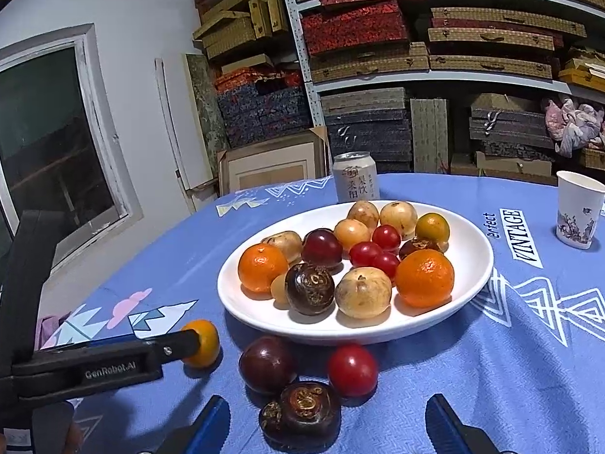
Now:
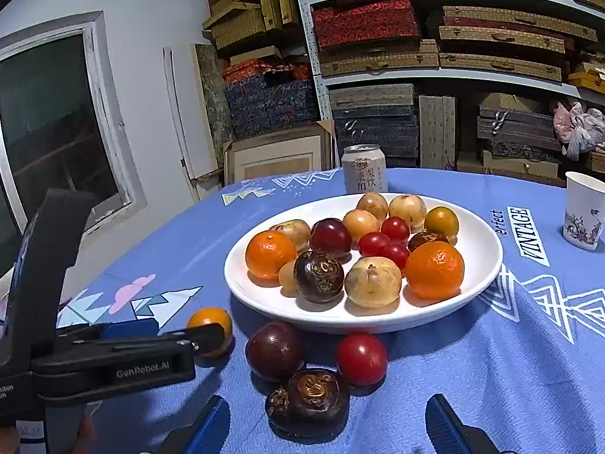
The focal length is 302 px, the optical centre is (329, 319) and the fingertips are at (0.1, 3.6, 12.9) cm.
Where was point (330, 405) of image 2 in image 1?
[321, 417]
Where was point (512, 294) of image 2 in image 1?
[504, 299]
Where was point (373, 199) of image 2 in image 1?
[363, 208]
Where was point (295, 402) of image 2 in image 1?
[287, 415]
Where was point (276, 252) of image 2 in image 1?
[268, 265]
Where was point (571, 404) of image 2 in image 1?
[564, 409]
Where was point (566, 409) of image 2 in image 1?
[559, 414]
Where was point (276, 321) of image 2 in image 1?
[268, 335]
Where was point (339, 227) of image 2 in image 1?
[330, 238]
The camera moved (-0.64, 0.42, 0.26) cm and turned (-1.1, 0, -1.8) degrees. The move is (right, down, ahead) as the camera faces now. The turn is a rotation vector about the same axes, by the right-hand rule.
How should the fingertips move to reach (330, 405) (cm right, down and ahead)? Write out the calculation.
Same point in image 1: (321, 417)
Lens distortion: small
Without the rotation = (321, 417) rotated by (1.1, 0, 1.8) degrees = (318, 410)
Disparity in x = 318 − 330 = -12 px
Pixels from centre = 318 − 329 = -11 px
Depth = (focal length × move right − pixels from centre × move ahead) ÷ disparity = (302 × (-0.64) − (-11) × 0.26) ÷ (-12) = (-193.28 − (-2.86)) ÷ (-12) = -190.42 ÷ (-12) = 15.9 cm
Right of the camera = (x − centre x) × depth ÷ focal length = (330 − 329) × 15.9 ÷ 302 = 0.1 cm
Down from the camera = (y − centre y) × depth ÷ focal length = (405 − 319) × 15.9 ÷ 302 = 4.5 cm
Offset = (right, down, depth) − fingertips = (0.1, 4.5, 15.9) − (0.1, 3.6, 12.9) = (0.0, 0.9, 3.0) cm
Between the fingers? no
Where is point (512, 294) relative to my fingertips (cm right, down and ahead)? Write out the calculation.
Same point in image 1: (504, 299)
Lens distortion: too large to triangulate
Depth ≈ 21.0 cm
Right of the camera ≈ 14.8 cm
Down from the camera ≈ -2.0 cm
Offset = (right, down, depth) − fingertips = (14.8, -2.0, 21.0) − (0.1, 3.6, 12.9) = (14.7, -5.6, 8.1) cm
Between the fingers? no
